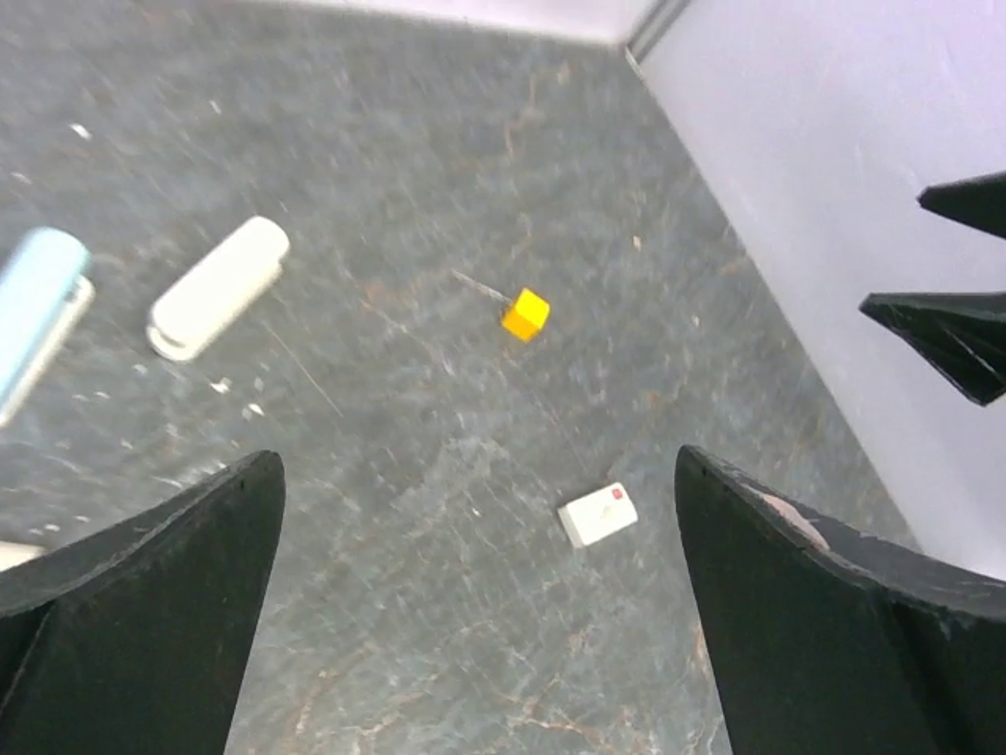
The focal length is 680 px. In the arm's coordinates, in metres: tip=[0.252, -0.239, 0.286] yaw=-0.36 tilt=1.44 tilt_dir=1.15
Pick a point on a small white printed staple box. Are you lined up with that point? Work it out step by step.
Small white printed staple box: pixel (598, 515)
Where the gripper would land if lowered straight down: (249, 657)
Offset right in the image ≈ 0.223 m
Offset up in the image ≈ 0.111 m
Image right, in the arm's axes = (cos(yaw), sin(yaw)) = (cos(-0.36), sin(-0.36)) = (0.936, -0.352)
Image up, in the arm's axes = (-sin(yaw), cos(yaw)) = (0.352, 0.936)
Move = offset right * image right + offset up * image up = 0.223 * (0.936, -0.352) + 0.111 * (0.352, 0.936) = (0.248, 0.025) m
Goal = tip + move = (0.252, -0.239) + (0.248, 0.025) = (0.500, -0.214) m
Distance to move = sqrt(0.248^2 + 0.025^2) = 0.249 m
Lined up (within 0.02 m)? 0.249 >= 0.02, so no
